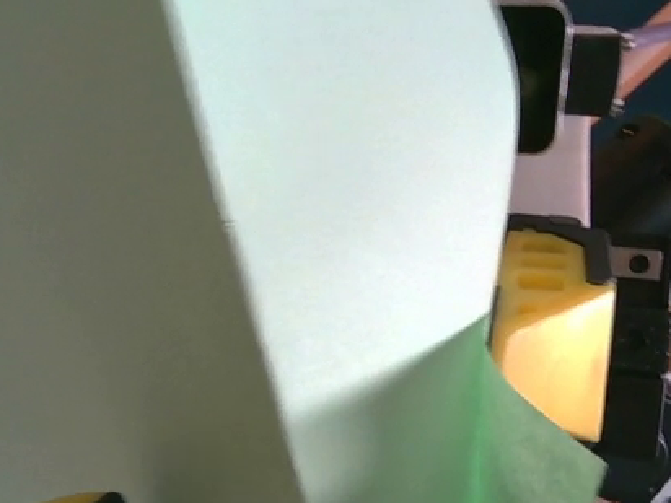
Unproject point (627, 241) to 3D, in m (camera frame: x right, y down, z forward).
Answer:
(0.093, -0.003, 0.198)

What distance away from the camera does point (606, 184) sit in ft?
0.835

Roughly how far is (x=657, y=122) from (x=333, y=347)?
0.739ft

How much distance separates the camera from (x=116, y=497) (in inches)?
3.57

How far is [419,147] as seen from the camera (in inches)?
3.67

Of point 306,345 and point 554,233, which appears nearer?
point 306,345

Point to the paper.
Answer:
[194, 222]

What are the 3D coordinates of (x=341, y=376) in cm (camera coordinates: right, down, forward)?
(0.1, 1.7, 8.8)

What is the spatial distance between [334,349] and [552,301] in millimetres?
57

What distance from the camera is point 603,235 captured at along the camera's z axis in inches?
6.39

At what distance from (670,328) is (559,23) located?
0.306 ft

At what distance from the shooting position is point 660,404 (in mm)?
182

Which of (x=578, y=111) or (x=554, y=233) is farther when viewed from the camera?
(x=578, y=111)

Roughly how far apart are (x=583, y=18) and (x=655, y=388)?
2.108 feet

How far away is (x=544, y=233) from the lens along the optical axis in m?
0.165

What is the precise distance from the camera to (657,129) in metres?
0.253

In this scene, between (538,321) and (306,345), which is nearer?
(306,345)

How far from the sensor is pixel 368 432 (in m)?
0.092
